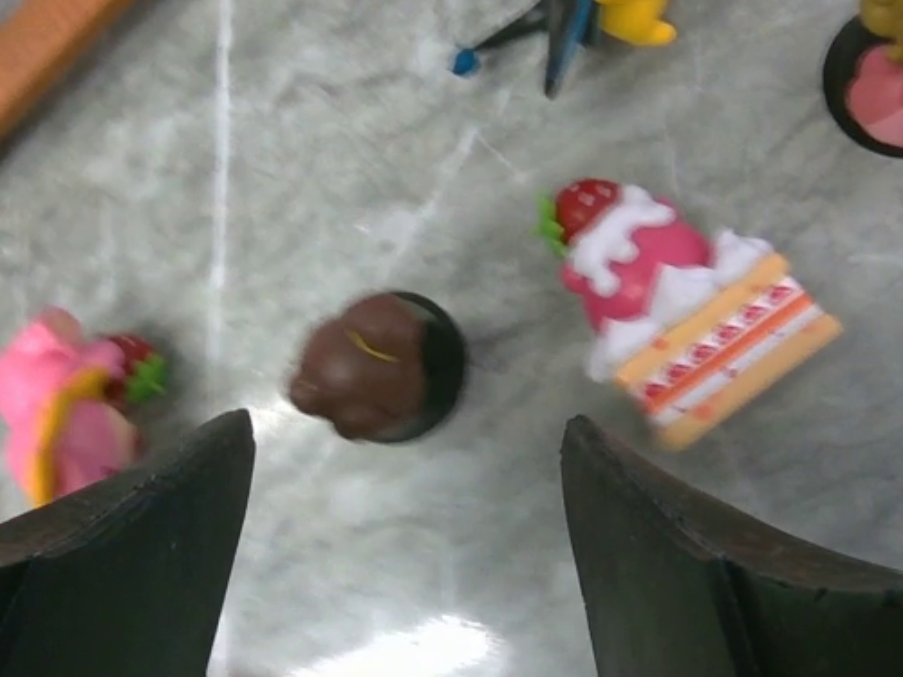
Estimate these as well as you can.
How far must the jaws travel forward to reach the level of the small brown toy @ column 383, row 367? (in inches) 0.9 inches
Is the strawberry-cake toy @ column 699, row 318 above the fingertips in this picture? Yes
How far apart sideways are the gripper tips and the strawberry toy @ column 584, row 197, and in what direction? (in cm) 4.5 centimeters to the right
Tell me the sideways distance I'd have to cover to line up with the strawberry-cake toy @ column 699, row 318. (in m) 0.068 meters to the right
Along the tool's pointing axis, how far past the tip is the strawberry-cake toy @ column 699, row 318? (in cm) 3.0 centimeters
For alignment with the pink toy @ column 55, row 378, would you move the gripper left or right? Left
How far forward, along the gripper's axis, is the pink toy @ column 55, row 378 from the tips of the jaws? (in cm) 3.9 centimeters
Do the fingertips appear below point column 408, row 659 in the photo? No
